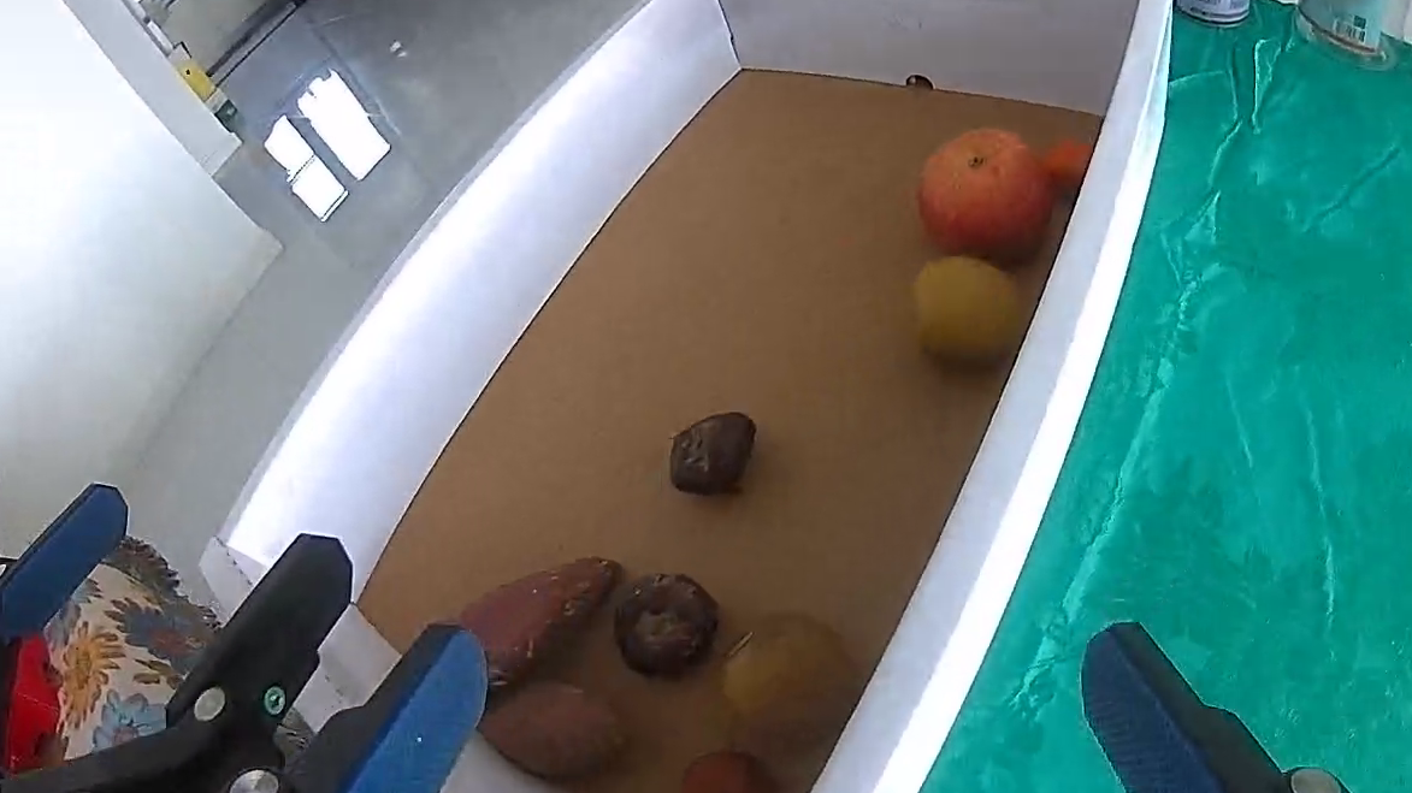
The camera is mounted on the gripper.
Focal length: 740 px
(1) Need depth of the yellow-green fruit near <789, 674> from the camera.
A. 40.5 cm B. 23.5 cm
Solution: B
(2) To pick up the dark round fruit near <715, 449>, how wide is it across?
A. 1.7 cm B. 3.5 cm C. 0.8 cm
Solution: B
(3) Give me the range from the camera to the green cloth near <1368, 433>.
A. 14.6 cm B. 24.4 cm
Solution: B
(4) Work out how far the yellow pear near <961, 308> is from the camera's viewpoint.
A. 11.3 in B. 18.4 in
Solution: A
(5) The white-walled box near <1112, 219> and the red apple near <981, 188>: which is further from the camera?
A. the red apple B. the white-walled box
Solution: A
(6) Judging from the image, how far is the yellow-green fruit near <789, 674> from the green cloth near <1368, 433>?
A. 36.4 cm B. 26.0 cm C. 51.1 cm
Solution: B
